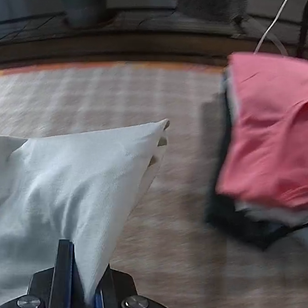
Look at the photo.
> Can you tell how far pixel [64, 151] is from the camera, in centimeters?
14.5 cm
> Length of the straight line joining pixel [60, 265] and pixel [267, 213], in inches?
7.4 in
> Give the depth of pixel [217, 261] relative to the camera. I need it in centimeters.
22.9 cm
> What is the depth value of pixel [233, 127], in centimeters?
29.1 cm
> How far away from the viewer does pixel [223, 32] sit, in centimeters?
81.4 cm
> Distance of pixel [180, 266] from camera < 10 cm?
nope
